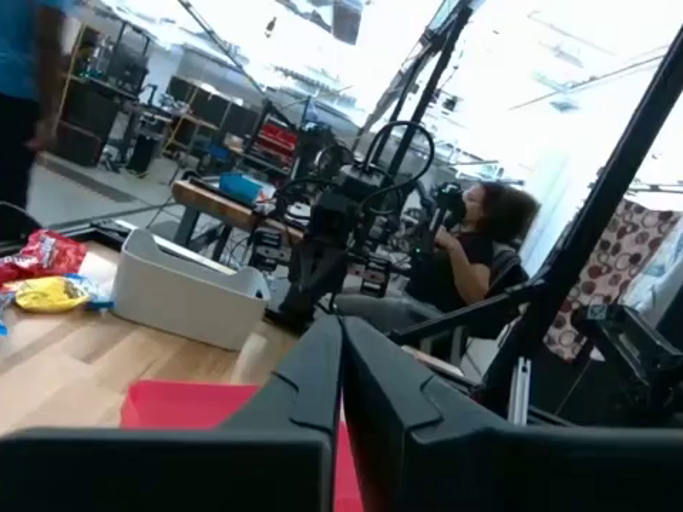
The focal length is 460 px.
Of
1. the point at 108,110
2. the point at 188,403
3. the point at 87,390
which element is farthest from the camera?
the point at 108,110

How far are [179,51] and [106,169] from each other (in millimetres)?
1604

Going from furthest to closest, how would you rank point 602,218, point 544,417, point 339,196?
point 544,417
point 602,218
point 339,196

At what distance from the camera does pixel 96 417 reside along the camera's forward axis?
0.364m

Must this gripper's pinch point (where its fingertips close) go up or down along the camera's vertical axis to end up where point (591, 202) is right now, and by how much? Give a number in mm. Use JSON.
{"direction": "up", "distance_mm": 103}

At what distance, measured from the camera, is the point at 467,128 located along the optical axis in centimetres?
472.7

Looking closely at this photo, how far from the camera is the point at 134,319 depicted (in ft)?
1.778

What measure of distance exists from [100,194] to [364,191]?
14.078ft

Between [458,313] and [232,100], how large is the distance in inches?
179.56

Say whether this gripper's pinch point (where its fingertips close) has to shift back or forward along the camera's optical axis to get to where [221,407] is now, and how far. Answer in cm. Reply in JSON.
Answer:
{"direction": "forward", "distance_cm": 26.4}

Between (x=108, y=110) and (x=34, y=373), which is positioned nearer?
(x=34, y=373)

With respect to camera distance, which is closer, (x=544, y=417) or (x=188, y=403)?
(x=188, y=403)

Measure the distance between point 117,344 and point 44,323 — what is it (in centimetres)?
7.6

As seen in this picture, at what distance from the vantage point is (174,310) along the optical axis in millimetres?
549

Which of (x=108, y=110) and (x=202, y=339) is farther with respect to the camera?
(x=108, y=110)

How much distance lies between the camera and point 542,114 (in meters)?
4.759

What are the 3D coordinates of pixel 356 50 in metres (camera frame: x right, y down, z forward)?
(0.138, -2.030, 4.587)

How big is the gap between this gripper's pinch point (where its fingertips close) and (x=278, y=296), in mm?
709

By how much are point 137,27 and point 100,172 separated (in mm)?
1599

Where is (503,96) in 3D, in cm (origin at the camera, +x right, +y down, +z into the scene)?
(154.4, -154.3, 459.0)

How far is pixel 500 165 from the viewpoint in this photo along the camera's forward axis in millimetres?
4782

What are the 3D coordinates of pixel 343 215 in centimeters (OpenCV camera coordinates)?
(0.1, -5.2, 60.3)

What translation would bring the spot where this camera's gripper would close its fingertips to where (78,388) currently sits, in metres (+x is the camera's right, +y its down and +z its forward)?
(-0.233, 0.098, 0.276)

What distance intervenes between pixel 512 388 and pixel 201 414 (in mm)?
567

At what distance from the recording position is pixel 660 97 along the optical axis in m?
0.719

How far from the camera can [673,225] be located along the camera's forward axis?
306.8 cm

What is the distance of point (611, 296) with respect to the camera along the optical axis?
3.248 meters
